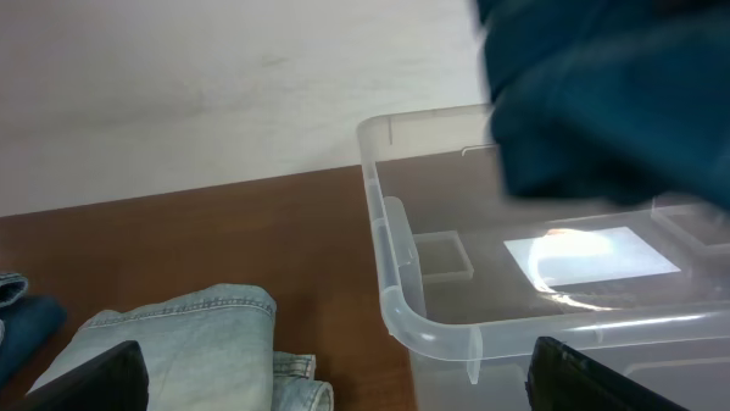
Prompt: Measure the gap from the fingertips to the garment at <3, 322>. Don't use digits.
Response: three hundred thirty-five millimetres

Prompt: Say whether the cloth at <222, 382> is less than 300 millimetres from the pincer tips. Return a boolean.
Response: true

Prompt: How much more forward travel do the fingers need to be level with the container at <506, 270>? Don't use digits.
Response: two hundred forty millimetres

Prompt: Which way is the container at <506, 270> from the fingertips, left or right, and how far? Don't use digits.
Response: right one hundred fifty-four millimetres

